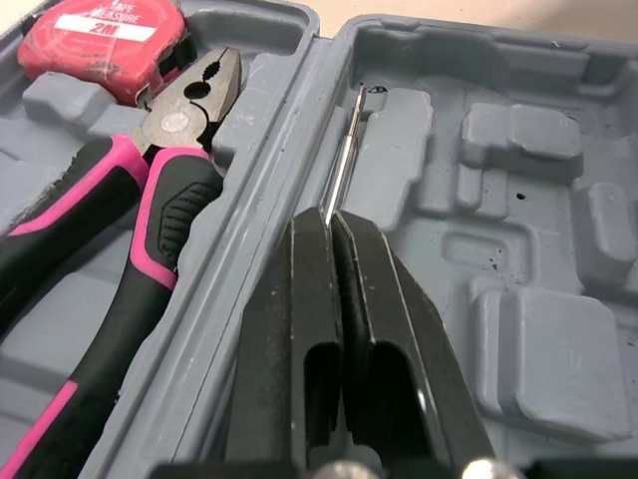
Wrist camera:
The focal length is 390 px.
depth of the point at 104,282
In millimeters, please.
Its depth is about 109 mm.
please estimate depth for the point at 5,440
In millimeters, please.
It's roughly 90 mm from the lens.
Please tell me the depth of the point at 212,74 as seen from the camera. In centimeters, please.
Around 13.7 cm.
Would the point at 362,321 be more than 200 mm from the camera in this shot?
nope
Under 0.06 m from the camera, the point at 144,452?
nope
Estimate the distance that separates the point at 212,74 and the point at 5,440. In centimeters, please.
About 12.1 cm.
